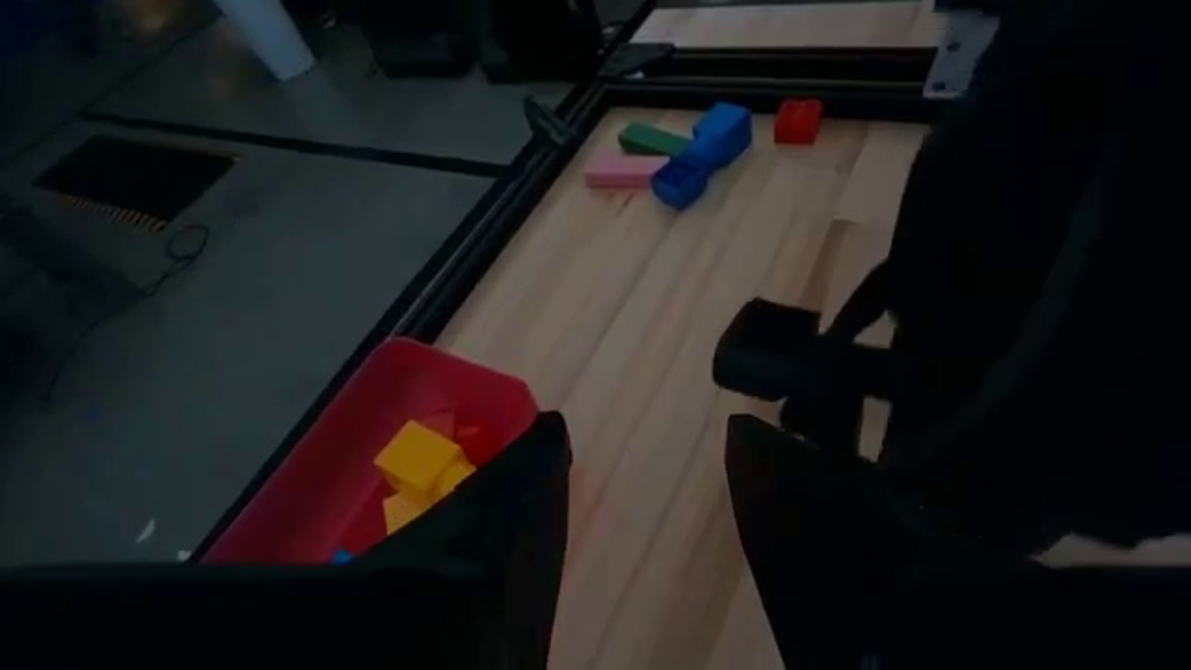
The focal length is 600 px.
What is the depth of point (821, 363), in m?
0.223
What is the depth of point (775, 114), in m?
0.526
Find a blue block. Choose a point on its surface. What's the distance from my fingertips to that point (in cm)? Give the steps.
Where the fingertips would meet: at (655, 445), depth ≈ 11.0 cm
Blue block: at (680, 179), depth ≈ 47.8 cm
Forward = object depth − fingertip depth = 47.8 − 11.0 = 36.8 cm
Right of the fingertips ≈ 5.4 cm
Down from the fingertips ≈ -14.6 cm
Straight-line distance = √(forward² + right² + down²) = √(36.8² + 5.4² + (-14.6)²) = 40.0 cm
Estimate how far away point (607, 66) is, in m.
0.622
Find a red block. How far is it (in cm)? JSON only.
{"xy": [795, 127], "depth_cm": 48.7}
